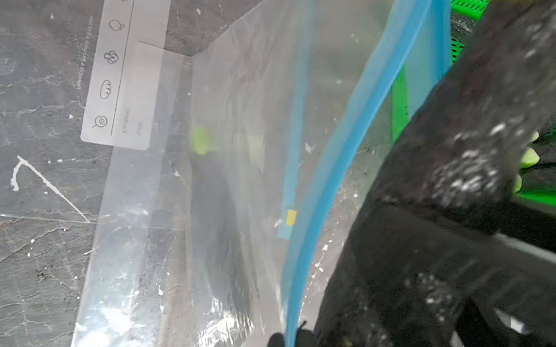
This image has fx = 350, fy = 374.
What's the distance to the eggplant at (497, 87) from the camera position? (Unit: inches) Roughly is fine. Format: JSON
Answer:
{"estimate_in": 3}
Of the spot at (469, 80) and the spot at (1, 132), which is a longer way from the camera? Format: JSON
Answer:
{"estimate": "spot at (1, 132)"}
I want to know how far the eggplant at (497, 87) is from the spot at (43, 84). (Unit: inches) Roughly is fine. Format: JSON
Answer:
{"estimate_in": 13}
distance from camera to the spot at (32, 227)? (Unit: inches) Roughly is fine. Format: JSON
Answer:
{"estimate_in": 11}
At what distance from the camera does the spot at (516, 117) appear? (Unit: inches) Roughly is fine. Format: JSON
Answer:
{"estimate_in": 3}
What distance is the spot at (117, 150) from the camera at? (Unit: inches) Roughly is fine. Format: JSON
Answer:
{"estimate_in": 12}
